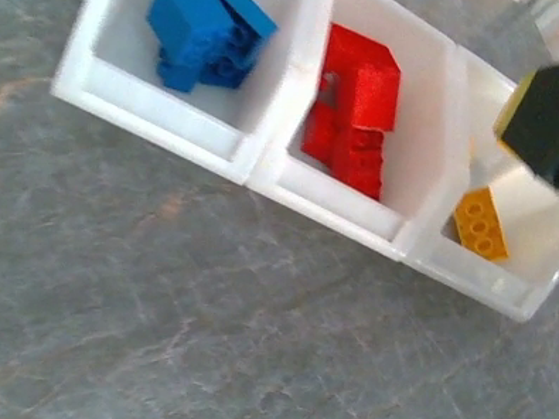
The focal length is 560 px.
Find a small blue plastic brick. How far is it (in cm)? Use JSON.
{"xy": [188, 17], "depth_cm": 31.9}
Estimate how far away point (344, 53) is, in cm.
38.6
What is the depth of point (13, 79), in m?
0.322
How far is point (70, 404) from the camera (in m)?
0.266
